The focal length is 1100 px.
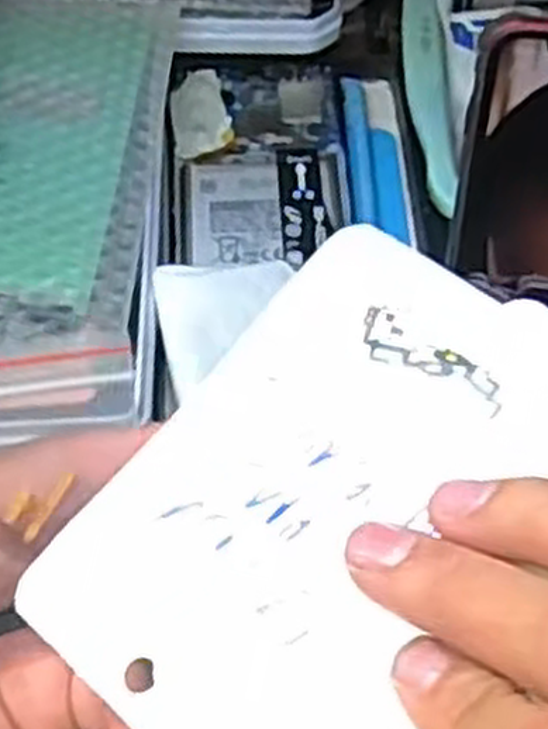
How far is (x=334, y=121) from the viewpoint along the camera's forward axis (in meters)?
0.448

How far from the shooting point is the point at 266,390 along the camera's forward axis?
0.836ft

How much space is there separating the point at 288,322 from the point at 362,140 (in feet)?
0.696

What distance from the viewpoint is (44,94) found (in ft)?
1.337

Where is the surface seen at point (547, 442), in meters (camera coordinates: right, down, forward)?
(0.058, 0.017, 0.234)

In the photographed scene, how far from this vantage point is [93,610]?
0.239 m

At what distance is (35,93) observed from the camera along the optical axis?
407 millimetres

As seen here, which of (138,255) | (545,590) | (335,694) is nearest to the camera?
(545,590)

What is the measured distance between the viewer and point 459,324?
24.7 centimetres

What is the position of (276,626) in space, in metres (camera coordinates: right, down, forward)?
(0.001, 0.055, 0.233)

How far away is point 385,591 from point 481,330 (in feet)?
0.210

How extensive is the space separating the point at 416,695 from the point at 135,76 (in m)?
0.271

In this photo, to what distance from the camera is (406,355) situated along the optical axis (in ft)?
0.813

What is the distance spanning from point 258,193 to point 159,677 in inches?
9.28

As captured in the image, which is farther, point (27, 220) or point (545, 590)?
point (27, 220)

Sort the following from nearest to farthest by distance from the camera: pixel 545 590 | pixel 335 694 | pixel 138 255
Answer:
1. pixel 545 590
2. pixel 335 694
3. pixel 138 255

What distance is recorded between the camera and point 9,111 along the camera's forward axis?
1.325 feet

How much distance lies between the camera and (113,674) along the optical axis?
231mm

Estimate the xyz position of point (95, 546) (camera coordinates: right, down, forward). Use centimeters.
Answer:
(-4.0, 4.1, 24.6)

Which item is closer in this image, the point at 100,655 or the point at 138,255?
the point at 100,655

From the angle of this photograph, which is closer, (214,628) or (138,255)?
(214,628)

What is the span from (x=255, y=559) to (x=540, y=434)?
0.067 metres

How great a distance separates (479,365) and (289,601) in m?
0.066
